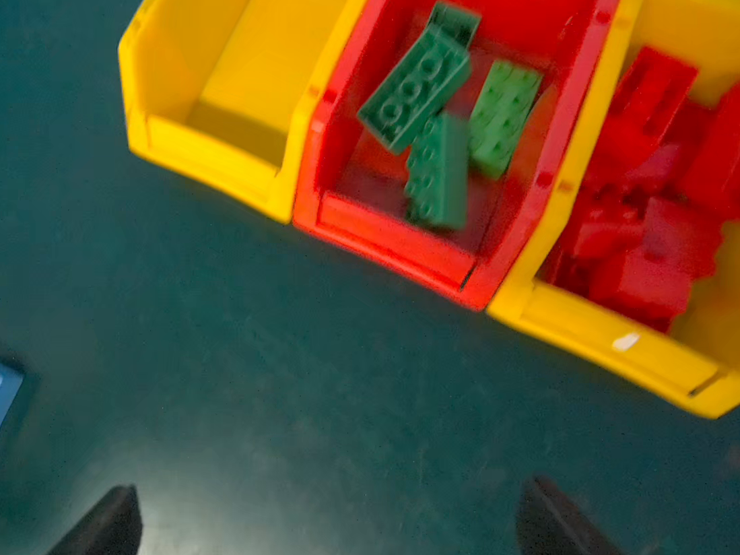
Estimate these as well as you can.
Can you estimate how far the green brick @ (432, 69) is from the green lego @ (504, 105), in inches? 2.0 inches
Would you mind estimating how wide the green brick @ (432, 69) is, in inches? 1.5 inches
Could you estimate how far the green brick @ (432, 69) is from the camera, in inches? 10.6 inches
What's the camera's distance to the green lego @ (504, 105), in inches? 10.9 inches
